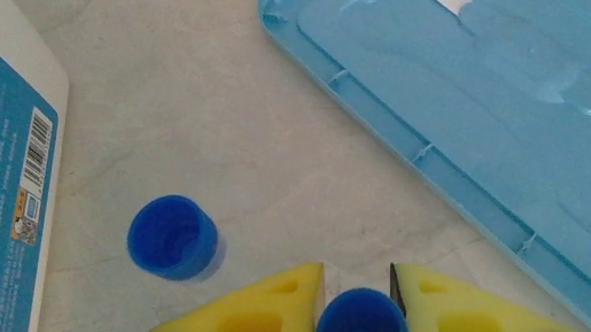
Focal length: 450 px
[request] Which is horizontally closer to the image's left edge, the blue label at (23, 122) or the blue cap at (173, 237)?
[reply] the blue label
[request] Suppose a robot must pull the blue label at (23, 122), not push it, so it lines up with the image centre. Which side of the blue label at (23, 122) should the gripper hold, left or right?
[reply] right
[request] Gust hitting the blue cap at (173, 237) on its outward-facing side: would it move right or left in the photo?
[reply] right
